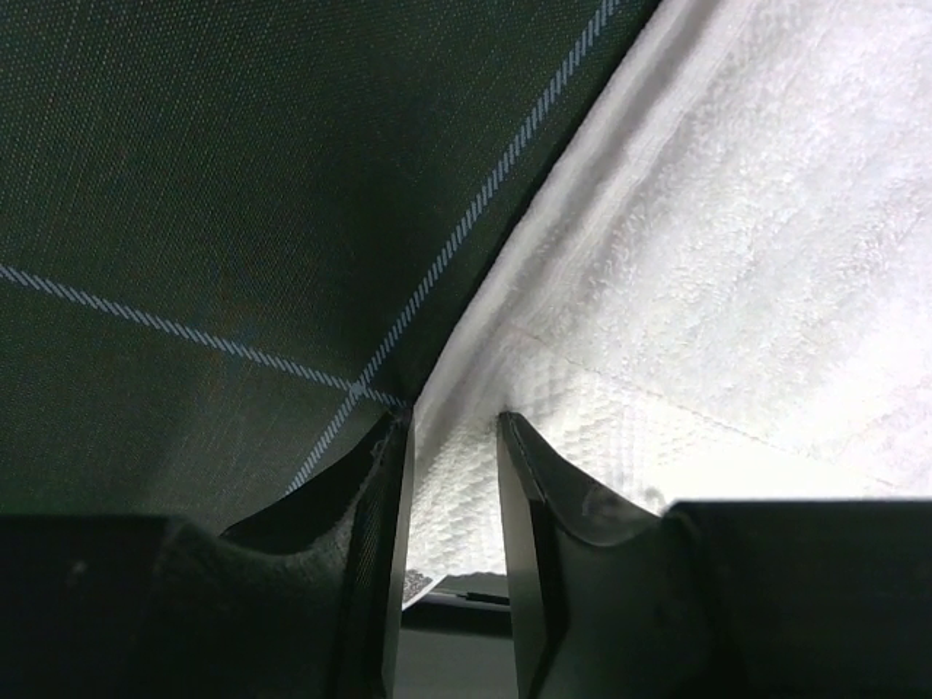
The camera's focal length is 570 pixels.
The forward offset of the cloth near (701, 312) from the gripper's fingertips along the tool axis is 23 mm.
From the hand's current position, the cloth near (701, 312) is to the right.
